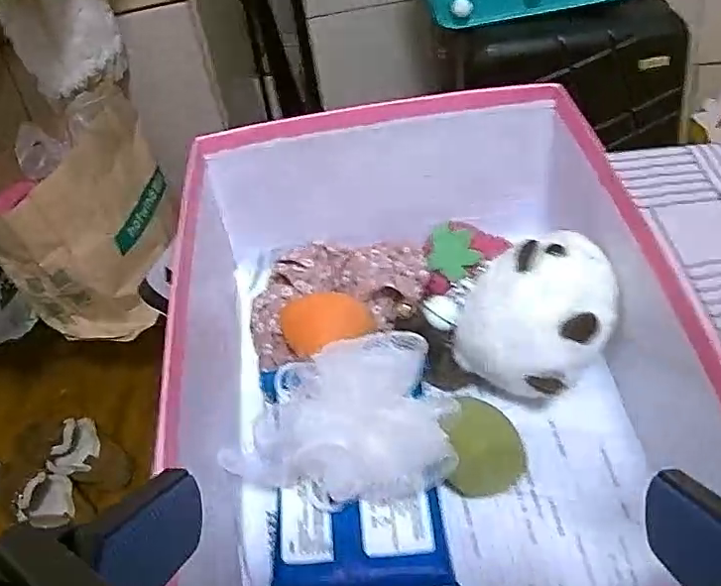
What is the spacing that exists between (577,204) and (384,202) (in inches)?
4.39

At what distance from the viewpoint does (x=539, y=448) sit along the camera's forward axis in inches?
13.72

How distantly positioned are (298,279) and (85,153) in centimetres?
76.2

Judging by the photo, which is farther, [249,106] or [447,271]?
[249,106]

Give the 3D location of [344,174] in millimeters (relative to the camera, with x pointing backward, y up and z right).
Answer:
(-412, 67, -9)

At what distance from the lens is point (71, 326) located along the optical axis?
3.682ft

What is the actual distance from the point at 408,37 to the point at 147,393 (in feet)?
2.460

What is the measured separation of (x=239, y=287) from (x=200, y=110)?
37.48 inches

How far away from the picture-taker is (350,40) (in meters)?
1.124

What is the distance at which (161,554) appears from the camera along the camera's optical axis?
0.408ft

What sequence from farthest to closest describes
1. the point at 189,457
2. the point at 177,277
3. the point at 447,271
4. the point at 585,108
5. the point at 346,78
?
the point at 346,78 → the point at 585,108 → the point at 447,271 → the point at 177,277 → the point at 189,457

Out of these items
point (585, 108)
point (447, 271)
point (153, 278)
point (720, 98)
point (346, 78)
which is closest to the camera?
point (447, 271)

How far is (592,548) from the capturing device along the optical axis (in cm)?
30.5

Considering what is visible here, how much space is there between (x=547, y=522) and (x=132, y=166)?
3.222ft

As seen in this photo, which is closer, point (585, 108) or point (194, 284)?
point (194, 284)

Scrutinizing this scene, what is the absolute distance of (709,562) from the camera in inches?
4.21

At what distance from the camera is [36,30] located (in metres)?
1.033

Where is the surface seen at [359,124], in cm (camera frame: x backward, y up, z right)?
(-39.4, 9.1, -0.1)

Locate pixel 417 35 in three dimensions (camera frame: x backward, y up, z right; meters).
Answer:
(-1.130, 0.412, 0.086)

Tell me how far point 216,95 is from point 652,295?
44.24 inches

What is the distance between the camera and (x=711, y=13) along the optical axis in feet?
3.768

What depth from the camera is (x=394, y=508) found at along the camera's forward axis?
1.056 ft

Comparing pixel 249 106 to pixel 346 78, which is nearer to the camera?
pixel 346 78
